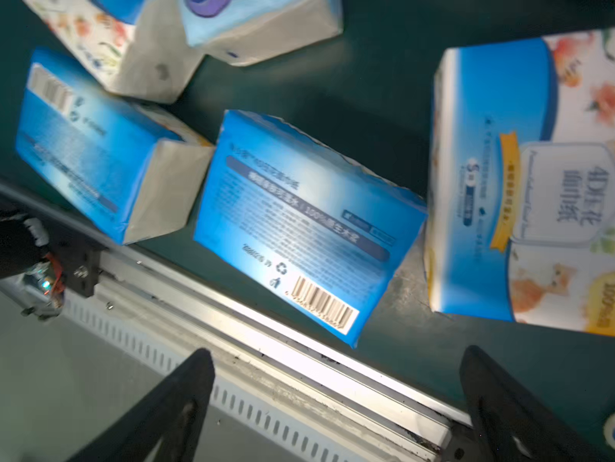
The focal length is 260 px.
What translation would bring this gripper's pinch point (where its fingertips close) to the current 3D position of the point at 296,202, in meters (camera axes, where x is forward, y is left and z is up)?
(0.060, 0.015, 0.063)

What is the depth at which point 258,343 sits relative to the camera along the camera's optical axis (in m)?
0.274

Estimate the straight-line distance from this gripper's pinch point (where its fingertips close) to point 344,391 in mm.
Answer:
183

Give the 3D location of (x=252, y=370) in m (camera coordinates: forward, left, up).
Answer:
(0.284, 0.056, -0.136)

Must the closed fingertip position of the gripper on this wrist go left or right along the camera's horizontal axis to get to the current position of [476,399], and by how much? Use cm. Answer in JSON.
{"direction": "right", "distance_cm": 4.3}

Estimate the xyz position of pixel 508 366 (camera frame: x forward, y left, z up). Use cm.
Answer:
(19.6, -16.1, -10.0)

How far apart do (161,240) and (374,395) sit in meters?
0.263

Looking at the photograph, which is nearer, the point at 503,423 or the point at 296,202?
the point at 503,423

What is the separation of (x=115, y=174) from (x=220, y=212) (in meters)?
0.092

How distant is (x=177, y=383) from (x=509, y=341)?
0.228 metres

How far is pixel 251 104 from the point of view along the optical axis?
231 mm

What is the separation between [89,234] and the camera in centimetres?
33.2

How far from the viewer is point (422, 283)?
0.683ft

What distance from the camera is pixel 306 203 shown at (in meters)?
0.154

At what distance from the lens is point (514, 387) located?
0.218 ft

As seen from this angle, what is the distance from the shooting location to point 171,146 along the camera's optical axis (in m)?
0.204

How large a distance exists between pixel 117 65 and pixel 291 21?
128mm

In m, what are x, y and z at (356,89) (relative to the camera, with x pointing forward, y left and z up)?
(0.197, -0.039, 0.104)

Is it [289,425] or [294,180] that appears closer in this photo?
[294,180]

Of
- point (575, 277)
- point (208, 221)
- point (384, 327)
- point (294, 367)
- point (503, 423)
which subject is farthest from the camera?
point (294, 367)

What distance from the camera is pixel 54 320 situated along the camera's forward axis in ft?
1.268

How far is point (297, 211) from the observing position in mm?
158

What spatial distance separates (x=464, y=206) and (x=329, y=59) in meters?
0.151

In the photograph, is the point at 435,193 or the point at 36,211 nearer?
the point at 435,193

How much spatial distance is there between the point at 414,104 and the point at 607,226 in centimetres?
13.0

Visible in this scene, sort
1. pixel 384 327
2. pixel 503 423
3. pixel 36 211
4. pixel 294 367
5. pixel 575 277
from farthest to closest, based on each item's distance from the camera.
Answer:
1. pixel 36 211
2. pixel 294 367
3. pixel 384 327
4. pixel 575 277
5. pixel 503 423

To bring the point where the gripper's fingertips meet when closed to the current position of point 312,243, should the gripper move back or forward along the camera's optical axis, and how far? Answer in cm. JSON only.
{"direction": "forward", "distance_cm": 6.1}
